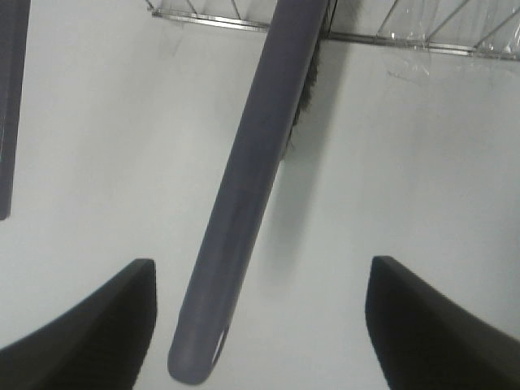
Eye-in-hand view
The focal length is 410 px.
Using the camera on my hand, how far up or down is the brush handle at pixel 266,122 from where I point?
Up by 25mm.

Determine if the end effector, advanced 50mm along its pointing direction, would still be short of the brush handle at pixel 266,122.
Yes.

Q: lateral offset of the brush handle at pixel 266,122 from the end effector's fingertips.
Right by 5mm.

